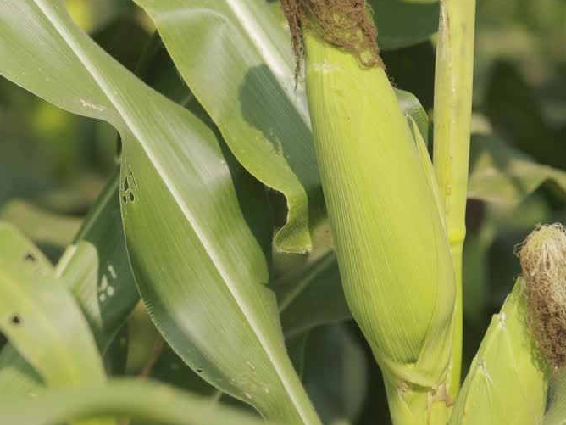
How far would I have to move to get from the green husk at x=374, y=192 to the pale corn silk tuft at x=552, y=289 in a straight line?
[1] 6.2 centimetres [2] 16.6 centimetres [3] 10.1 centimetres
[3] 10.1 centimetres
